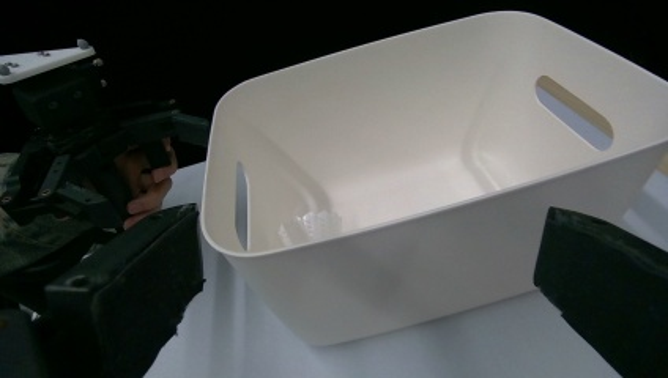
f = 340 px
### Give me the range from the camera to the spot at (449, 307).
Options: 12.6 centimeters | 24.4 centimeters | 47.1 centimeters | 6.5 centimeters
24.4 centimeters

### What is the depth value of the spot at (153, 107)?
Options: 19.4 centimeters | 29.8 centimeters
29.8 centimeters

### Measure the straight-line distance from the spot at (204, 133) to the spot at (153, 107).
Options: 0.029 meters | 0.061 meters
0.061 meters

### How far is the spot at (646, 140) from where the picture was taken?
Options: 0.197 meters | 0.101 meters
0.197 meters

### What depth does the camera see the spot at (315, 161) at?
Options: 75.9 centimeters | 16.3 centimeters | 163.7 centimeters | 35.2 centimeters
35.2 centimeters

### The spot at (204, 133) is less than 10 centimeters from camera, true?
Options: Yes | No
No

